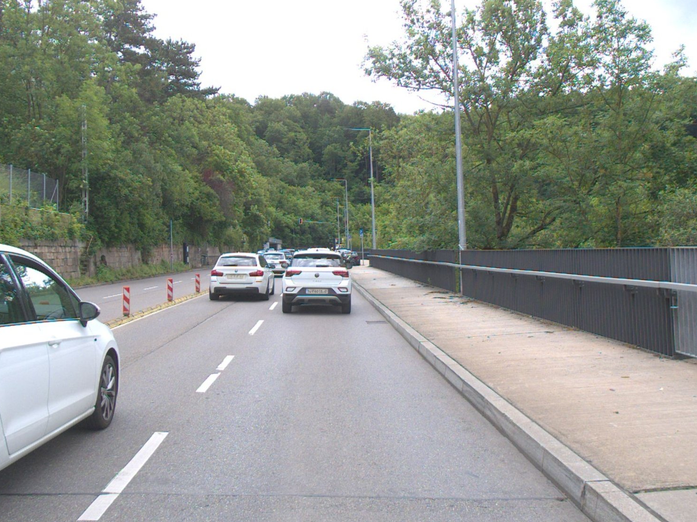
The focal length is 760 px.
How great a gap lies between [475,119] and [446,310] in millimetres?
13481

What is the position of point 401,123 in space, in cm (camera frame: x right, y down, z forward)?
(252, -623, 3606)

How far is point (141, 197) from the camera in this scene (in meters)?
46.9

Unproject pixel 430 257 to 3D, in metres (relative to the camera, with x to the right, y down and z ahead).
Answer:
(3.11, -0.13, 28.96)

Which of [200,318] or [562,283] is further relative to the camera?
[200,318]

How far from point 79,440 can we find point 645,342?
759 centimetres

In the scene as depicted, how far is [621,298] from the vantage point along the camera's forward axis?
11044 millimetres

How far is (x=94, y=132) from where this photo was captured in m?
38.5

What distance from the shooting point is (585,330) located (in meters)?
12.5

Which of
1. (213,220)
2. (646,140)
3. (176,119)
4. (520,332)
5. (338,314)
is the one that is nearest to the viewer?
(520,332)

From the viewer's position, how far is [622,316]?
36.3ft

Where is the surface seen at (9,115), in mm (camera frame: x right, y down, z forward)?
(-20680, -8455, 45536)

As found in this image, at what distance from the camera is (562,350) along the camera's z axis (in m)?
10.5

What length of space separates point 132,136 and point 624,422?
172ft

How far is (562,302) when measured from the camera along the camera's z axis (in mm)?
13803

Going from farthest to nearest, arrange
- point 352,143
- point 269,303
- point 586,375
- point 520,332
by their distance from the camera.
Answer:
1. point 352,143
2. point 269,303
3. point 520,332
4. point 586,375

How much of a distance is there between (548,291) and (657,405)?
312 inches

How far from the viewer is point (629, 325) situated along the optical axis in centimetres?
1090

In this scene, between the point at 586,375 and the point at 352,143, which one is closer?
the point at 586,375

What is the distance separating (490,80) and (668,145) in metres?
5.62

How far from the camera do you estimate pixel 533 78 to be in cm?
2391

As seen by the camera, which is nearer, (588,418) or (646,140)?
(588,418)

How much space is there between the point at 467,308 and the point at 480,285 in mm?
2299
